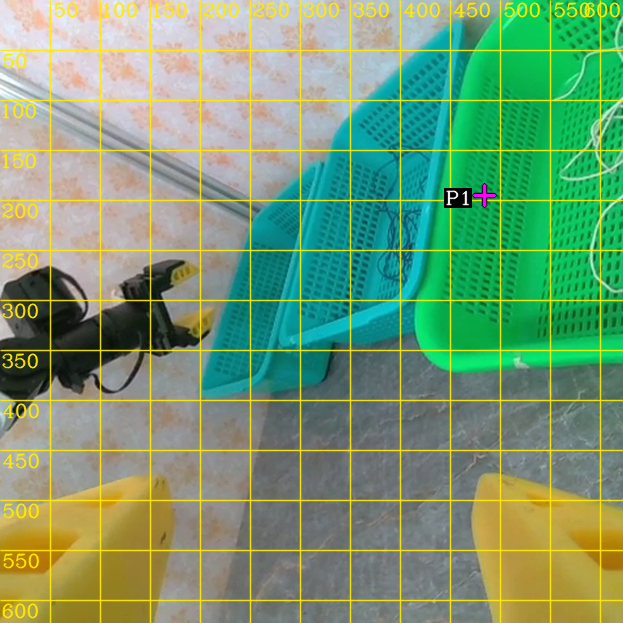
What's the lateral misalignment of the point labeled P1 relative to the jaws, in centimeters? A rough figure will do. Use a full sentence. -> Measured sideways from the fingers, the position of the point labeled P1 is 15 cm right.
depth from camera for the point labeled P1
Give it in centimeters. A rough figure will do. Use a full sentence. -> The point labeled P1 is at a depth of 46 cm.
